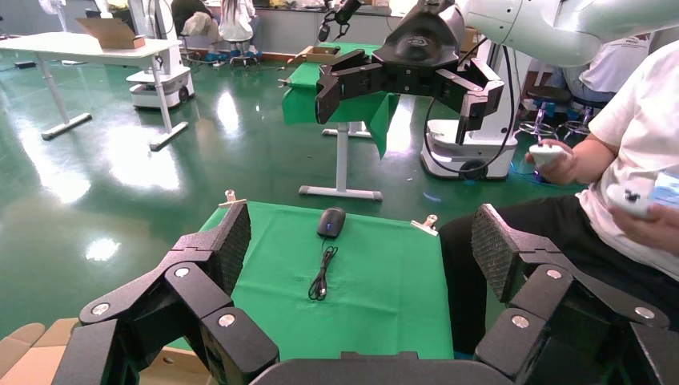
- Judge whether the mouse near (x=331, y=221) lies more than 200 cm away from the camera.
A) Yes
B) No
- B) No
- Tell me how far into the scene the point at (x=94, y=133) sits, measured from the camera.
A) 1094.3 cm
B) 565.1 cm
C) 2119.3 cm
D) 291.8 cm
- D) 291.8 cm
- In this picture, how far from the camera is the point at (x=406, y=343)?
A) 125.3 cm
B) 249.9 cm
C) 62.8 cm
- C) 62.8 cm
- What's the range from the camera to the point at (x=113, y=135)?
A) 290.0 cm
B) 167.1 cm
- A) 290.0 cm
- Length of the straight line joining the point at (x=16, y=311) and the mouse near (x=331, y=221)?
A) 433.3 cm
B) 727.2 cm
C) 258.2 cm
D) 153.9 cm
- D) 153.9 cm
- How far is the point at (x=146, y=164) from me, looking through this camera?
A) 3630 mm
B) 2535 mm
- B) 2535 mm
